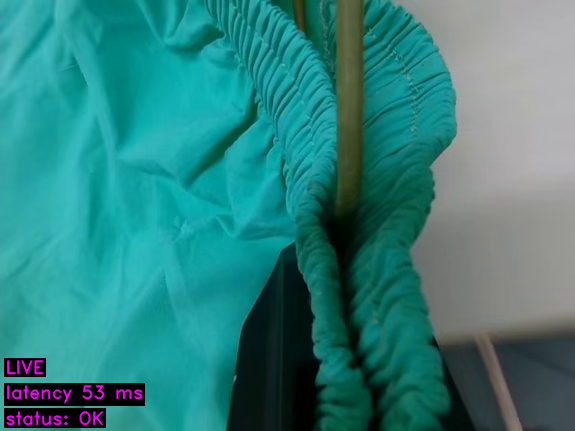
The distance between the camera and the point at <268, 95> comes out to 9.8 cm.
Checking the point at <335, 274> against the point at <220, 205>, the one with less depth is the point at <335, 274>.
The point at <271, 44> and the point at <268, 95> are 1.3 cm apart.
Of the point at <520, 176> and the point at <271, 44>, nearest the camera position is the point at <271, 44>.
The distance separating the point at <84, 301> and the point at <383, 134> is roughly 12.9 cm.
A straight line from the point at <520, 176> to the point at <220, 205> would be 15.2 cm long.
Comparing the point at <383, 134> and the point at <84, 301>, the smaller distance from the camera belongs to the point at <383, 134>.
